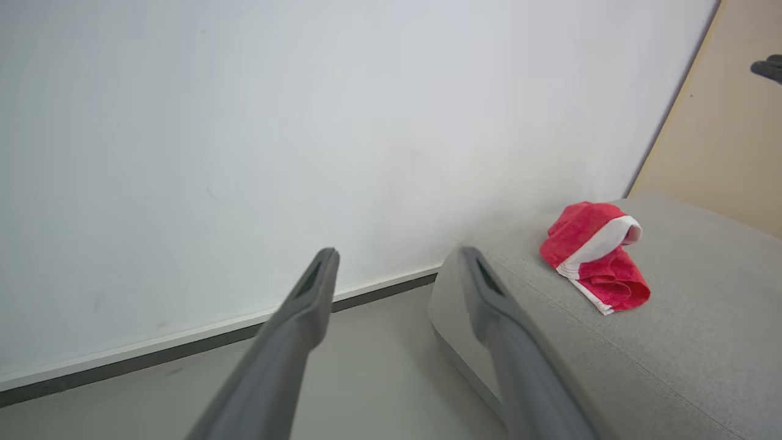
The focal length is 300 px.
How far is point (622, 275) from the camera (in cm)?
45.4
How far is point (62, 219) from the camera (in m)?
0.425
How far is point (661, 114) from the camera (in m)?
1.302
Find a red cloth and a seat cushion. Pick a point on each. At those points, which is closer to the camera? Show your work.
Red cloth: at (590, 233), depth ~ 45.8 cm
Seat cushion: at (674, 361), depth ~ 37.0 cm
Comparison: 37.0 < 45.8
Closer: seat cushion
